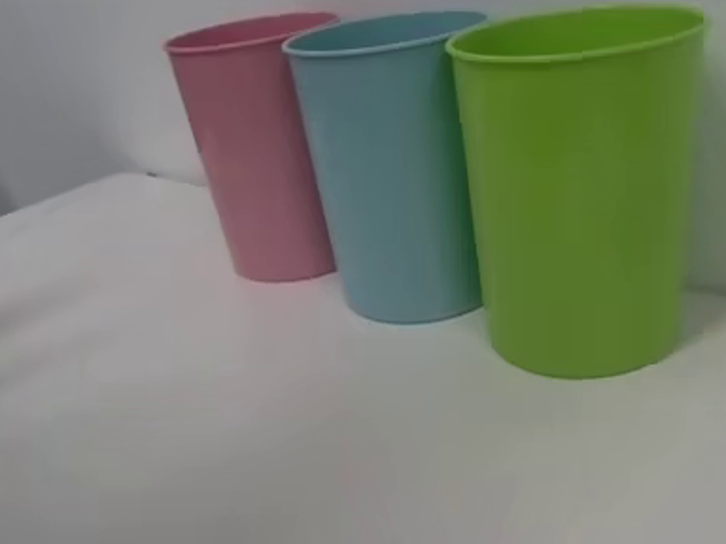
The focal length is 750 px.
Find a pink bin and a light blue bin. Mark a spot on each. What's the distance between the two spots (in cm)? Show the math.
Pink bin: at (256, 148), depth ~ 65.8 cm
Light blue bin: at (392, 167), depth ~ 55.4 cm
Difference in the image plane ~ 13.3 cm
Depth difference = 65.8 - 55.4 = 10.4 cm
Total distance = sqrt(difference in the image plane**2 + depth difference**2) = sqrt(13.3**2 + 10.4**2) = 16.9 cm
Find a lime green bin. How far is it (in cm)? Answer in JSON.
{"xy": [577, 191], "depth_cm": 45.9}
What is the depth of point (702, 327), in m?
0.573
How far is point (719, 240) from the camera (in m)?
0.593
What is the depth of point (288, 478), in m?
0.480
